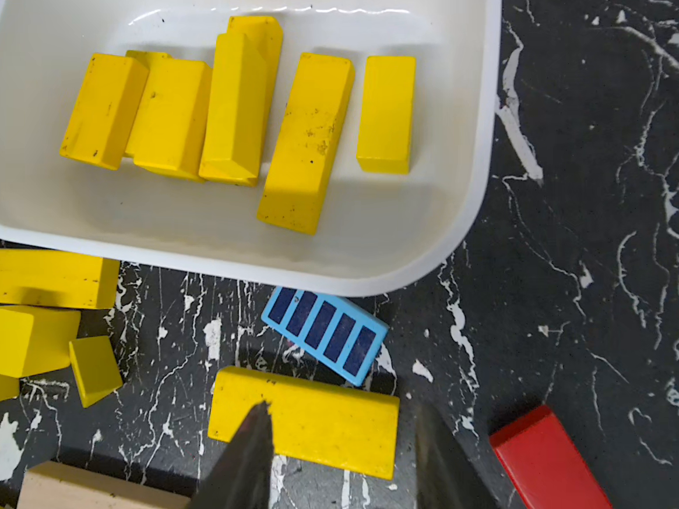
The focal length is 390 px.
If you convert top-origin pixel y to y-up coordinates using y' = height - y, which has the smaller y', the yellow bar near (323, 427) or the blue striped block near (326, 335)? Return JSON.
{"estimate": "the yellow bar"}
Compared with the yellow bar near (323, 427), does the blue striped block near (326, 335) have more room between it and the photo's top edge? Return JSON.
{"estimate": "no"}
